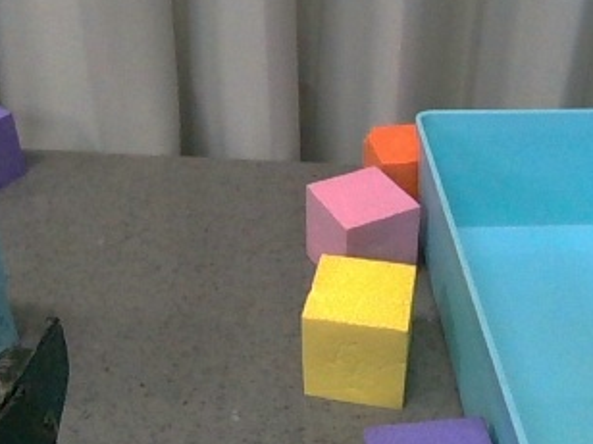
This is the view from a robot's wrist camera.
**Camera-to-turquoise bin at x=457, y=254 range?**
about 411 mm

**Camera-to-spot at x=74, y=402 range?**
about 463 mm

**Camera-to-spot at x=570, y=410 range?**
about 451 mm

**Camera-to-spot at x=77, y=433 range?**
about 445 mm

